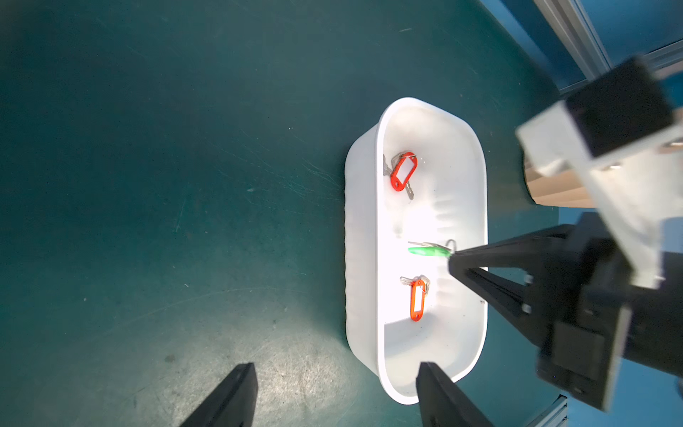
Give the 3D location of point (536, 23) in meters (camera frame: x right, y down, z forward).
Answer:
(0.339, -0.321, 0.407)

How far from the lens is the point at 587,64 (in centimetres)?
43.2

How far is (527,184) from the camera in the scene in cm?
46.2

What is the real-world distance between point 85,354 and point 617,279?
0.293m

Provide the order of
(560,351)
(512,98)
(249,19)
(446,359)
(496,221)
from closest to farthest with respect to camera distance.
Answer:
(560,351) → (249,19) → (446,359) → (496,221) → (512,98)

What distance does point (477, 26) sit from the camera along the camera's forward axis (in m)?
0.371

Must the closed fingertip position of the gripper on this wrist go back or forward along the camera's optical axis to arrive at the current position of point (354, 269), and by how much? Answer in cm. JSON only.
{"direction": "forward", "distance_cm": 11.8}

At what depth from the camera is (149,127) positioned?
0.159 m

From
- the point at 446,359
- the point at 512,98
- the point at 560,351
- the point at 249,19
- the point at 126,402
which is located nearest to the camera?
the point at 560,351

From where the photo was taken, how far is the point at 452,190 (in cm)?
28.6

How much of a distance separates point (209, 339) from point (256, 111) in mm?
170

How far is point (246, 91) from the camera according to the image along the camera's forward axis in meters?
0.191

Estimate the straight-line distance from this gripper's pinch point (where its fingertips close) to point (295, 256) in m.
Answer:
0.126

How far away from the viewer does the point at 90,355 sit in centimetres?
14.3

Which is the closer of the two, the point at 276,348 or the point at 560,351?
the point at 560,351

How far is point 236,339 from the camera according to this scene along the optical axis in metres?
0.187

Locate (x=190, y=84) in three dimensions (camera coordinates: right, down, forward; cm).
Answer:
(-10.6, -9.4, 17.1)

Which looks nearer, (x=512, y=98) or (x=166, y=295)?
(x=166, y=295)

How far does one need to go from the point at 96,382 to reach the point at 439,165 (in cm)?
34.3

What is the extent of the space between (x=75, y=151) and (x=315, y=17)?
21.1cm

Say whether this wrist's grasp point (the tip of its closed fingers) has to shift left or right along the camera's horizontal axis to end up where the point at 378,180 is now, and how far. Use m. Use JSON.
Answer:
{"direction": "right", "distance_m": 0.030}

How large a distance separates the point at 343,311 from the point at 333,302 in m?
0.016

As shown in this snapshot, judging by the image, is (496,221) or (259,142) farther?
(496,221)

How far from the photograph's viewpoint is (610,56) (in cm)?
47.0

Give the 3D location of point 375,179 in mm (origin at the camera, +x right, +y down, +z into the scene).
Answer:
(27, -30, 177)

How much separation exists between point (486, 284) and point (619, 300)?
2.70 inches

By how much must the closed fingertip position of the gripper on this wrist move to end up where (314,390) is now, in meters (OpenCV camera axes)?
(-0.022, 0.094, 0.127)
